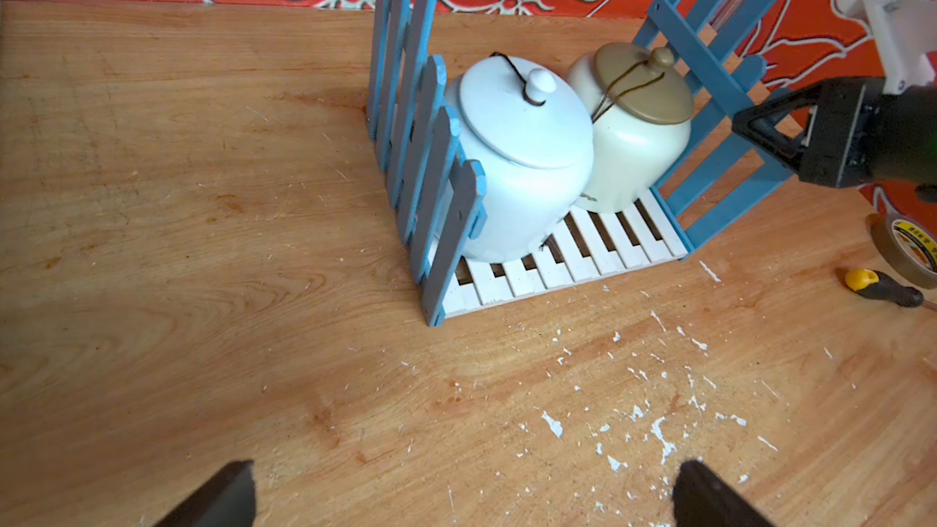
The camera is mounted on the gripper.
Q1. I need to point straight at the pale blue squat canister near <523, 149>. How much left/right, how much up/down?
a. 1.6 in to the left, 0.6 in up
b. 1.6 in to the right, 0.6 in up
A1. b.

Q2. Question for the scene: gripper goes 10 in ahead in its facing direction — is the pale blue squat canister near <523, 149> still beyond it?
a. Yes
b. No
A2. b.

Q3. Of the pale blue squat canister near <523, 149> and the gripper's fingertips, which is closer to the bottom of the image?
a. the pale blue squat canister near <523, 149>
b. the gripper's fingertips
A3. b.

